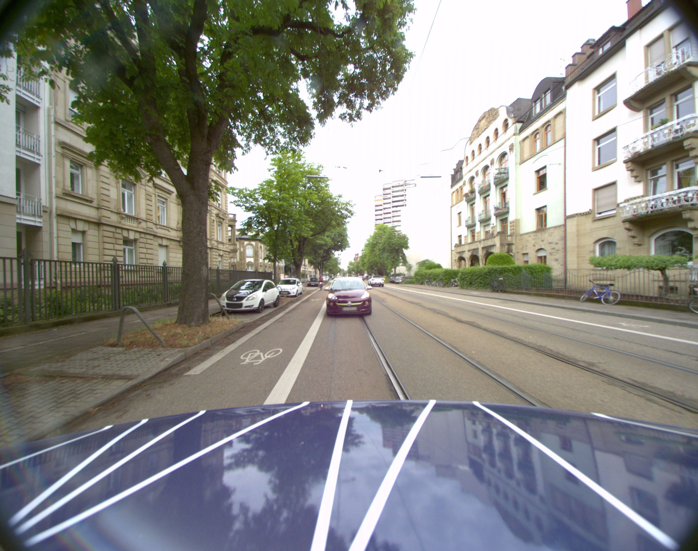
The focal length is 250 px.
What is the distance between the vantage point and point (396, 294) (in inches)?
793

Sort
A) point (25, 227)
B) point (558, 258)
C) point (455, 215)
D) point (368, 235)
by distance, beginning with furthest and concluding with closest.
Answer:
point (368, 235) → point (455, 215) → point (558, 258) → point (25, 227)

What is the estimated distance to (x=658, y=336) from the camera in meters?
6.37

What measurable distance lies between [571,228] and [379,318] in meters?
19.1

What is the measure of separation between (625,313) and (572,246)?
39.0 feet

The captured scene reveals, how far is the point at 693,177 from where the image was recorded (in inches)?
490

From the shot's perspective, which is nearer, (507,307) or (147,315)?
(147,315)

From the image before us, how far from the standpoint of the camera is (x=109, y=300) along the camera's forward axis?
8.91 m

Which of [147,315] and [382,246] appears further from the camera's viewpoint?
[382,246]

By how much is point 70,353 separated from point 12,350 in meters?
1.53

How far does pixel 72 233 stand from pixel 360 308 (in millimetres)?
16346

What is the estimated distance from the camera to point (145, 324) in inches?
328

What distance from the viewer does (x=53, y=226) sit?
39.7 feet

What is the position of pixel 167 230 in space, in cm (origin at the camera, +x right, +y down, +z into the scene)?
(-1497, -395, 2008)

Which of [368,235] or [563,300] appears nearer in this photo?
[563,300]

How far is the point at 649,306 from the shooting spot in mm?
9333

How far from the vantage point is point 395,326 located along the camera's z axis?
7.67 metres

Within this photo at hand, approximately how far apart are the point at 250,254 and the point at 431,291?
31114 millimetres

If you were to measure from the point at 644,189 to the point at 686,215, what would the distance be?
3222mm

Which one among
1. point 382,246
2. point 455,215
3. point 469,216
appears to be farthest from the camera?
point 382,246

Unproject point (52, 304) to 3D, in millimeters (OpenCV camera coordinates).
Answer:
(-8897, 783, 7309)

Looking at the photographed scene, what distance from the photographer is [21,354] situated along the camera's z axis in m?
5.19

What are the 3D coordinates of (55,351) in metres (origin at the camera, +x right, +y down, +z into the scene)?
(-6.45, 1.60, 5.36)
